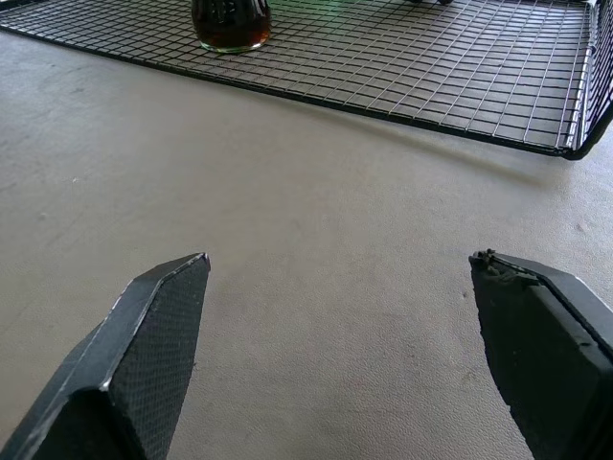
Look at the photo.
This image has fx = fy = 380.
Query: What's the camera's distance to point x=484, y=38, in millimeters? A rough figure will do. Digits only.
Result: 282
Query: the depth at point x=387, y=227, in millimeters? A rough figure will do. Digits only.
Result: 151
Query: Is point x=275, y=308 in front of point x=44, y=172, as seen from the camera?
Result: yes
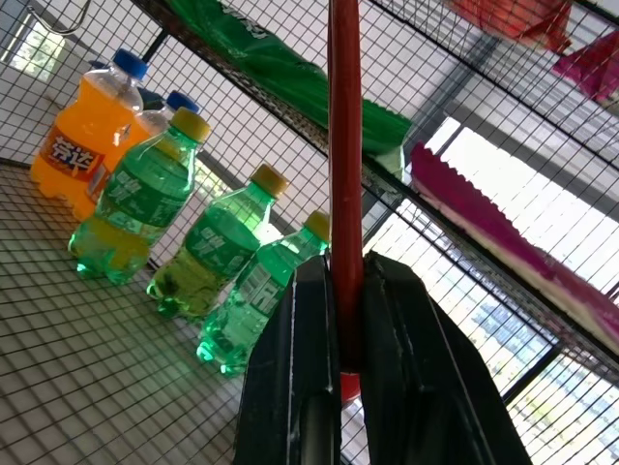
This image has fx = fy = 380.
Query: What's the camera's distance to point x=52, y=268, in millimeters? A rough figure will do. Digits only.
Result: 298
Query: the depth at point x=229, y=324, in millimeters? A rough figure will do. Digits only.
Result: 313
Query: Is point x=323, y=268 in front of point x=134, y=369, as seen from the camera?
Result: yes
